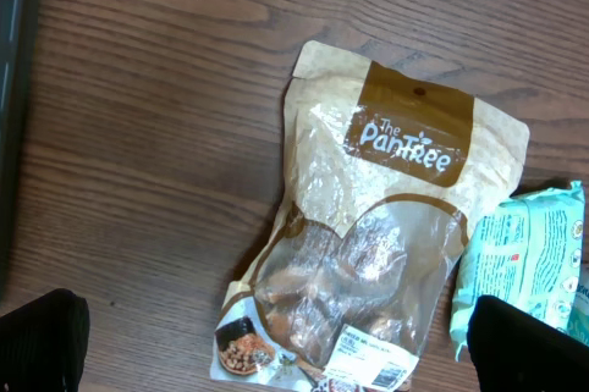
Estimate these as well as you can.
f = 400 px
**Pushing the teal packet at (521, 261) away from the tan-and-brown snack pouch at (403, 155): right or left, camera view?**
Right.

**Suppose the white label at (372, 363) and the teal packet at (521, 261) swapped positions. From the camera's view, which side of the teal packet at (521, 261) would the white label at (372, 363) sit on, right or left?**
Right.

**Assuming x increases rightward, does the tan-and-brown snack pouch at (403, 155) have a smaller x-coordinate than the image's centre pixel?**
No.

**If y grows downward from the top of the photo, does the teal packet at (521, 261) have a smaller y than the tan-and-brown snack pouch at (403, 155)?**
No.

